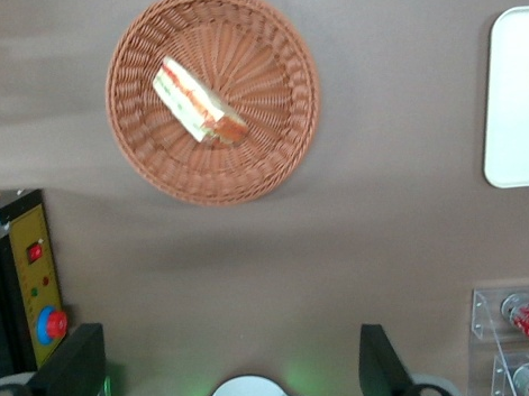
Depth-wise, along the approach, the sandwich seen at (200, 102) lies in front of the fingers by 40 centimetres.
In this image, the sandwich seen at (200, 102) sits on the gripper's left.
